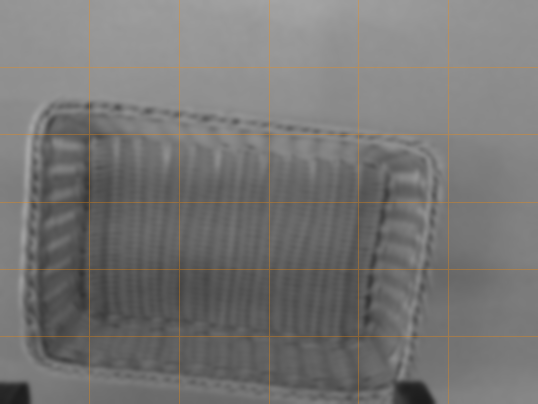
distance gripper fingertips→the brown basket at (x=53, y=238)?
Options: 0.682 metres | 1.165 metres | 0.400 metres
0.400 metres
